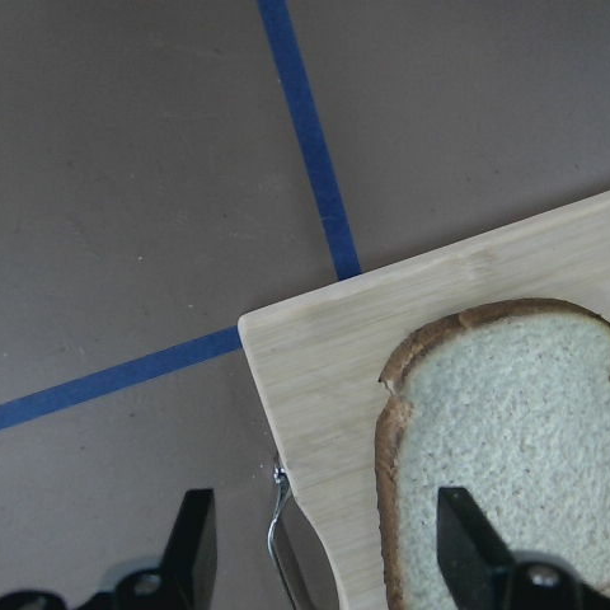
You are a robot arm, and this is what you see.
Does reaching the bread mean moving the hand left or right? right
